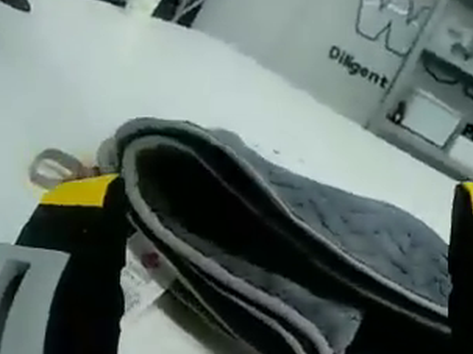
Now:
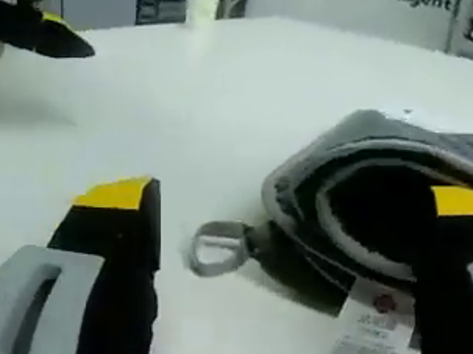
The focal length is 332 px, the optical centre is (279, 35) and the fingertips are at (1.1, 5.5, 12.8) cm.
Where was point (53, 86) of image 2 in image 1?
out of view
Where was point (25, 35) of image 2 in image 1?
out of view
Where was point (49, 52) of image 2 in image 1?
out of view
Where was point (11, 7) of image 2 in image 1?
out of view
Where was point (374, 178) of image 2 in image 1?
[167, 159]
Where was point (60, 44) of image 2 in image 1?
out of view
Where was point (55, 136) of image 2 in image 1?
out of view
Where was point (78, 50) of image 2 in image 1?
[19, 2]
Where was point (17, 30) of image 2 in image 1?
out of view
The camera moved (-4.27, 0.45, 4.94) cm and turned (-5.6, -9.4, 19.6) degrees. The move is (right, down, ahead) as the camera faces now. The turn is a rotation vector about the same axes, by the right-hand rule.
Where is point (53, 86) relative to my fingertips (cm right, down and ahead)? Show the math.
In image 1: out of view, so can't triangulate
Depth ≈ 26.1 cm
Right of the camera ≈ -21.6 cm
Down from the camera ≈ 4.9 cm
Offset = (right, down, depth) - fingertips = (-21.6, 4.9, 26.1) - (1.1, 5.5, 12.8) = (-22.7, -0.6, 13.3) cm
Between the fingers? no
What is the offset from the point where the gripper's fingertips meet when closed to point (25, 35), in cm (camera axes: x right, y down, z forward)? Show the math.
In image 1: out of view, so can't triangulate
Depth ≈ 17.8 cm
Right of the camera ≈ -17.4 cm
Down from the camera ≈ 0.0 cm
Offset = (right, down, depth) - fingertips = (-17.4, 0.0, 17.8) - (1.1, 5.5, 12.8) = (-18.5, -5.5, 5.0) cm
Between the fingers? no
